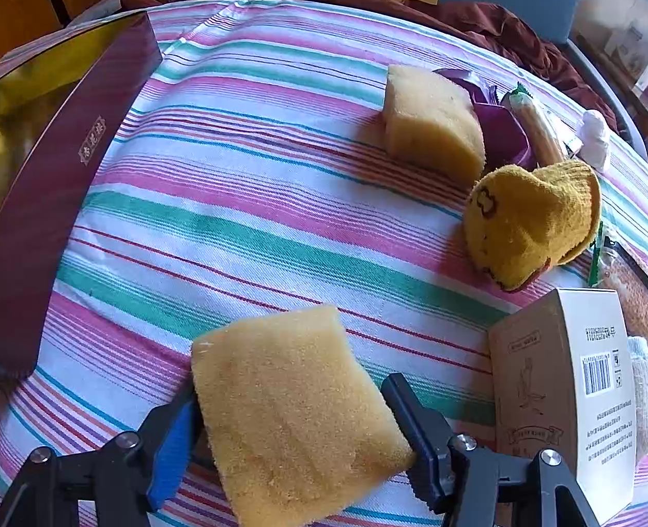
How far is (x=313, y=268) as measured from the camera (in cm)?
14.5

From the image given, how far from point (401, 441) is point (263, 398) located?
4.5 centimetres

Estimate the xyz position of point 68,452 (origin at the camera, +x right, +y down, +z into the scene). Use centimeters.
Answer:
(-12.4, 9.0, 9.6)

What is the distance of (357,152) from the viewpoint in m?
0.176

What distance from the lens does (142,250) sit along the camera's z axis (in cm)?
14.2

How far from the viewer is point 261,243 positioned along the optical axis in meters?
0.148

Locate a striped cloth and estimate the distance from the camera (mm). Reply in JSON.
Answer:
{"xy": [275, 221], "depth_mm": 154}

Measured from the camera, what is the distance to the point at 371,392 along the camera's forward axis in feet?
0.299

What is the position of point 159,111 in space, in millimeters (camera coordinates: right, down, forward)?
(-113, -112, 186)

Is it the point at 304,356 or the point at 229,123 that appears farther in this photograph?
the point at 229,123

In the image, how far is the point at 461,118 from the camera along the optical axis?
0.494 feet

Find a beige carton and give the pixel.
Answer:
(564, 397)

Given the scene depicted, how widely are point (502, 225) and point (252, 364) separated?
0.367ft

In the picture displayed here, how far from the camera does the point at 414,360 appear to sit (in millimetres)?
131

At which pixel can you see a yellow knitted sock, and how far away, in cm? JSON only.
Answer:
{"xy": [528, 221], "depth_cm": 11.1}

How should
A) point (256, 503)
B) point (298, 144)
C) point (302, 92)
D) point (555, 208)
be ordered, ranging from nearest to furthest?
point (256, 503), point (555, 208), point (298, 144), point (302, 92)

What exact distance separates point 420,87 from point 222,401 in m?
0.181

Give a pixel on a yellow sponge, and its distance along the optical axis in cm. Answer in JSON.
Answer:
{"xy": [296, 422], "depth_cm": 8.6}

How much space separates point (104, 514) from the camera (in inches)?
1.48

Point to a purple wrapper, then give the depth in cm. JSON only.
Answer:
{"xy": [497, 128], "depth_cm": 15.6}

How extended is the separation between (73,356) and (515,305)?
230 millimetres

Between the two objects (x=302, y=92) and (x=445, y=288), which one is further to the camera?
(x=302, y=92)
